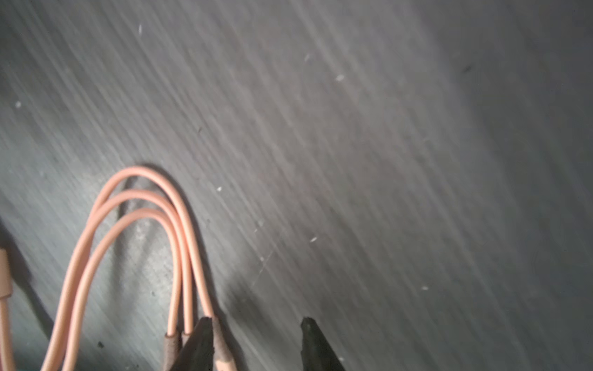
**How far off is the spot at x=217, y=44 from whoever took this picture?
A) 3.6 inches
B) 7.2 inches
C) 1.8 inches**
A

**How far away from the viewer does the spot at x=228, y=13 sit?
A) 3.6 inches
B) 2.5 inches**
A

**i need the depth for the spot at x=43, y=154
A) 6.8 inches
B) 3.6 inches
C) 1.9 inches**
B

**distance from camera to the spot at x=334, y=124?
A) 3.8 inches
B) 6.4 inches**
A

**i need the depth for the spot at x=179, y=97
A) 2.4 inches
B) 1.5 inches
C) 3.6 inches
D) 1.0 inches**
C

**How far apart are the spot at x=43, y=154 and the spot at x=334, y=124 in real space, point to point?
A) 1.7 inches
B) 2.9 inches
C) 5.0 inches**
C

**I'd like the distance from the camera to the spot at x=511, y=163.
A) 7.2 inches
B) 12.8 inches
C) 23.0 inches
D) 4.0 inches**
D

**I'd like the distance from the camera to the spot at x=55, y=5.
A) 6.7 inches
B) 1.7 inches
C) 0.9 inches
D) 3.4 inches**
D

